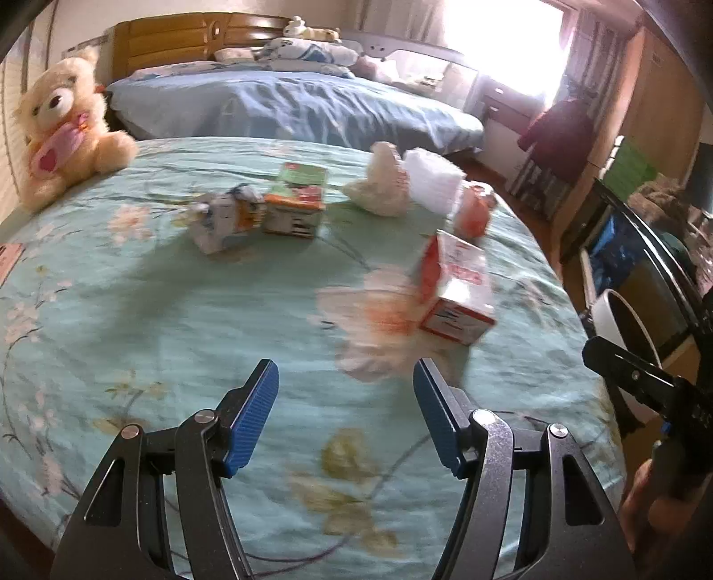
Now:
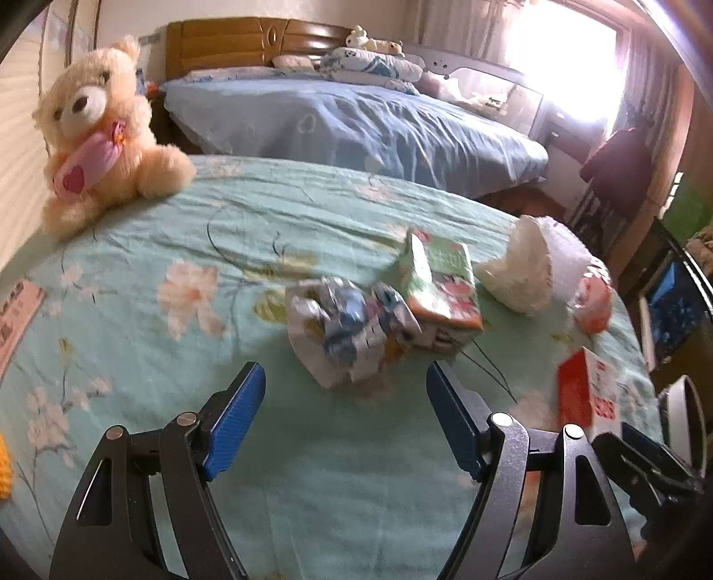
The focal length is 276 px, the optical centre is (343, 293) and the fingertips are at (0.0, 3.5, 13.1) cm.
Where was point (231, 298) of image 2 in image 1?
[157, 218]
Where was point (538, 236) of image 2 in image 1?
[389, 154]
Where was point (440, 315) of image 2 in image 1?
[288, 203]
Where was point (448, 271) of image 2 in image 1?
[307, 183]
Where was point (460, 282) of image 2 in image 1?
[313, 187]
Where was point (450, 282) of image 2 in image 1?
[305, 188]
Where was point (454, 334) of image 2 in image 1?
[304, 219]
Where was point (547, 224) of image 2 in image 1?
[416, 153]
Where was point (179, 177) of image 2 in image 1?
[126, 154]
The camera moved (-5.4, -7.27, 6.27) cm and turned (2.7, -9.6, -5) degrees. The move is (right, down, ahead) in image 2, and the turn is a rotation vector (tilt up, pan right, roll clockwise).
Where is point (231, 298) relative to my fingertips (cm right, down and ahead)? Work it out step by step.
Match in image 1: (157, 218)
Lens distortion: too large to triangulate
Estimated depth ≈ 16.6 cm
Right of the camera ≈ -7.2 cm
Down from the camera ≈ 0.3 cm
Offset = (right, down, depth) - fingertips = (-7.2, 0.3, 16.6) - (0.0, 3.5, 13.1) = (-7.2, -3.2, 3.5) cm
Between the fingers? no
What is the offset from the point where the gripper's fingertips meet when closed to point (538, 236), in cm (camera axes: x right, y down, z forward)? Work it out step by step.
Match in image 1: (389, 154)
Lens distortion: too large to triangulate
Estimated depth ≈ 16.9 cm
Right of the camera ≈ 14.9 cm
Down from the camera ≈ -4.3 cm
Offset = (right, down, depth) - fingertips = (14.9, -4.3, 16.9) - (0.0, 3.5, 13.1) = (14.9, -7.8, 3.8) cm
Between the fingers? no
